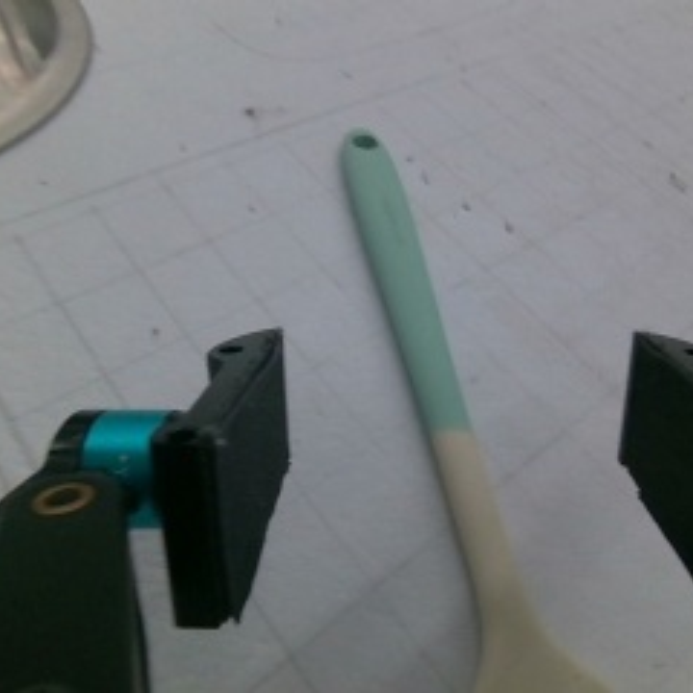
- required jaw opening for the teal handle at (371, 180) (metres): 0.014
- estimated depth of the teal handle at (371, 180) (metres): 0.186
